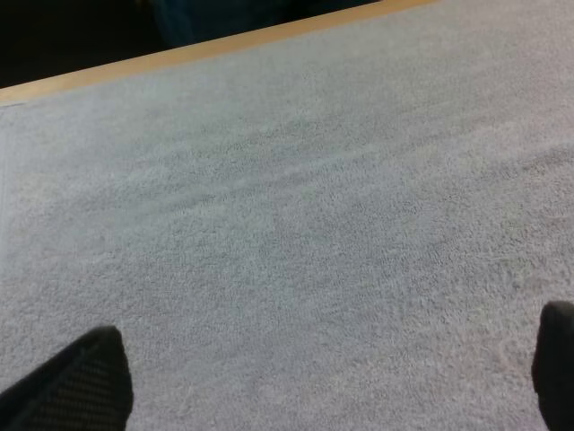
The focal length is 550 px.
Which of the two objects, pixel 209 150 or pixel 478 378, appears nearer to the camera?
pixel 478 378

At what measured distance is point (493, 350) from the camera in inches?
12.30

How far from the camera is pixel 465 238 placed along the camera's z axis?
360mm

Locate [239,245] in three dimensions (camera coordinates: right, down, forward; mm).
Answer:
(-40, 14, 367)

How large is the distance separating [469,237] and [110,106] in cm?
31.5

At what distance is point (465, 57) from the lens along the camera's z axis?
0.47 meters

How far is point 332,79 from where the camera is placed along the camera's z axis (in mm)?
465

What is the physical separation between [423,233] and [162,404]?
0.19m

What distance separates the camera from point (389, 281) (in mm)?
344

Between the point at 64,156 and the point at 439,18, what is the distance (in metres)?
0.35

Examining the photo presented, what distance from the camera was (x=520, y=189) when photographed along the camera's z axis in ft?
1.24

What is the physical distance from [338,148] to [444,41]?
15.6 centimetres

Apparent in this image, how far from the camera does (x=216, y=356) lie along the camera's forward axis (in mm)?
318

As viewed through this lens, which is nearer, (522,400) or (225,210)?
(522,400)

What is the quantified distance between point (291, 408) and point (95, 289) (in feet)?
0.50

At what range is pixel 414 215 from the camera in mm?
372

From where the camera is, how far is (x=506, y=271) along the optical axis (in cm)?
34.4

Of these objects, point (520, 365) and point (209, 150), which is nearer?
point (520, 365)

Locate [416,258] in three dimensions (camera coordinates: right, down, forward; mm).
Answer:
(76, 21, 353)

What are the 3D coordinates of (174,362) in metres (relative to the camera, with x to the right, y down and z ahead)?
(-0.072, 0.079, 0.317)

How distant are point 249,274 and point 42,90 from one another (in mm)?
293
